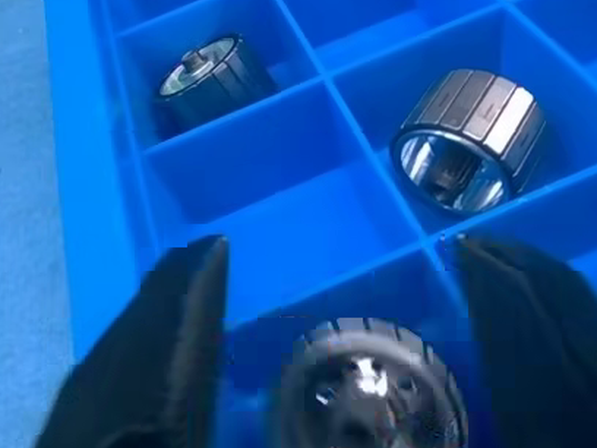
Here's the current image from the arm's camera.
Which one is deeper in the image, the roller @ (372, 442) or the spot at pixel (398, 85)?

spot at pixel (398, 85)

How far away from the viewer does the spot at pixel (435, 417) sit? (Unit: cm) Number only.

10.4

Tell me how far into the scene the spot at pixel (400, 116) sits, measured from the camera. (Unit: cm) Number only.

16.3

